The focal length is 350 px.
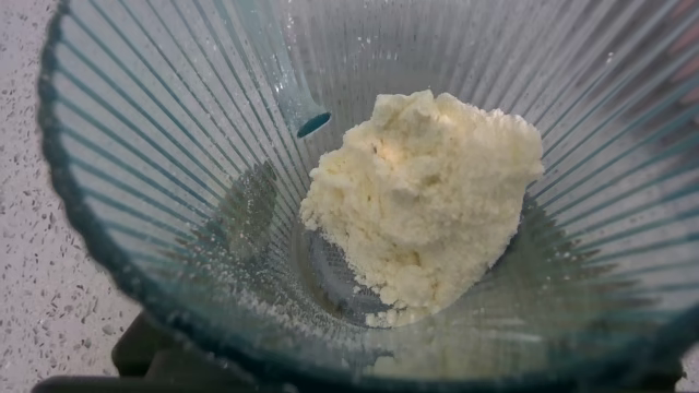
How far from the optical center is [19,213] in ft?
0.626

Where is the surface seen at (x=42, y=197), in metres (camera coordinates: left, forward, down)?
(0.165, 0.191, 0.001)

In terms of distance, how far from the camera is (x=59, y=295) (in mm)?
172

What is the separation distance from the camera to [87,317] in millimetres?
165

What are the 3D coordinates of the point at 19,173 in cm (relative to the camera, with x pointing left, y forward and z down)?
(18.5, 19.9, -1.3)

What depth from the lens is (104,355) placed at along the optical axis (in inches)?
6.23

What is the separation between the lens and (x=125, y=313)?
0.162 metres

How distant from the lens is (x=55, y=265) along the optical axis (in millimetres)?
177

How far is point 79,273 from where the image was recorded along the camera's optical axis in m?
0.173

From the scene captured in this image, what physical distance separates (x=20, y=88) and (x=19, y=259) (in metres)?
0.111

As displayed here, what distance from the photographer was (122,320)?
0.161 m

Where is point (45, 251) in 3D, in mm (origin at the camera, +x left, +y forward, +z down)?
(154, 180, 29)

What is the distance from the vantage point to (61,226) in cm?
18.3

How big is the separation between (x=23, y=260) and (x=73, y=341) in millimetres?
56
